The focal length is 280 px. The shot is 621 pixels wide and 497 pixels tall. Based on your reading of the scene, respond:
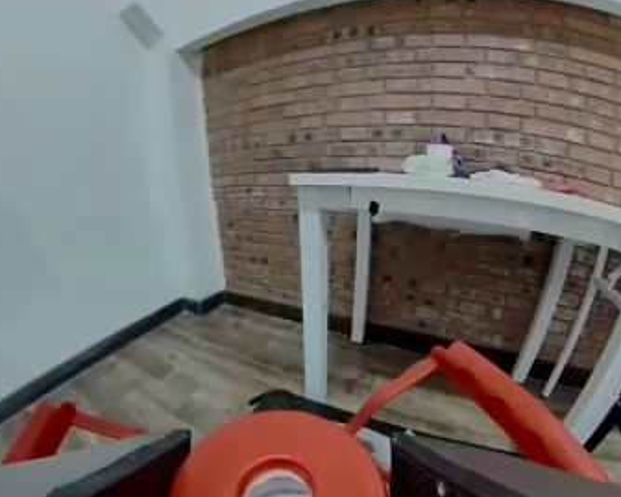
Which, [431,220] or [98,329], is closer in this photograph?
[431,220]

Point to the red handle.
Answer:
(512,396)

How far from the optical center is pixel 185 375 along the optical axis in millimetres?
1005

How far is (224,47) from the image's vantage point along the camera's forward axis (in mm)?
1221

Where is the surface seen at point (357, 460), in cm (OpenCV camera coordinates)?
(1.5, 5.9, 6.5)

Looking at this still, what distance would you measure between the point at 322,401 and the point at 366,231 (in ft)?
2.126

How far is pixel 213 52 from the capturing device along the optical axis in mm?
1252

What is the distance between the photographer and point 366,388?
0.961 meters

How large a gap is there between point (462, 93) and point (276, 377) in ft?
4.118

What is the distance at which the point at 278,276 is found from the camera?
1423 millimetres

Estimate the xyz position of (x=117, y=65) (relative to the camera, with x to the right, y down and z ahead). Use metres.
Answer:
(-0.851, -0.892, 1.050)

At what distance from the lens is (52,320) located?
0.884 meters

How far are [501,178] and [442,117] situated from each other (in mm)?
376

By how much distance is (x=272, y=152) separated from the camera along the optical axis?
1.264 metres

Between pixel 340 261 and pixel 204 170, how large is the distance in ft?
2.796

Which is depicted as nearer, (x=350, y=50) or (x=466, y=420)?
(x=466, y=420)

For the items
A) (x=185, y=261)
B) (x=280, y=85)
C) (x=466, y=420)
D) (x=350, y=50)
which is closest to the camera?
(x=466, y=420)

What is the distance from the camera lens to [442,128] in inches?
37.56
